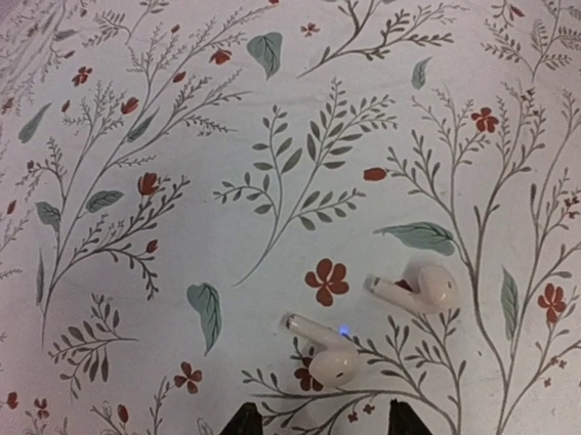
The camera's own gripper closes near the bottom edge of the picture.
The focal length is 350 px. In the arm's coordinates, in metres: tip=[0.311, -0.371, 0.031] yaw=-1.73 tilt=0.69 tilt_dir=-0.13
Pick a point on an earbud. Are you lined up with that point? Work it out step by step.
Earbud: pixel (333, 367)
Going straight down, the gripper lands at: (328, 398)
Error right in the picture ~ 0.002 m
Error up in the picture ~ 0.012 m
Picture right, in the arm's axes = (cos(yaw), sin(yaw)) = (cos(-1.73), sin(-1.73)) = (-0.159, -0.987)
Picture up, in the arm's axes = (-sin(yaw), cos(yaw)) = (0.987, -0.159)
Move = error right * picture right + error up * picture up = 0.002 * (-0.159, -0.987) + 0.012 * (0.987, -0.159) = (0.012, -0.004) m
Goal = tip + move = (0.311, -0.371) + (0.012, -0.004) = (0.323, -0.375) m
Length of the move = sqrt(0.012**2 + (-0.004)**2) = 0.013 m
Lined up (within 0.02 m)? 0.013 < 0.02, so yes
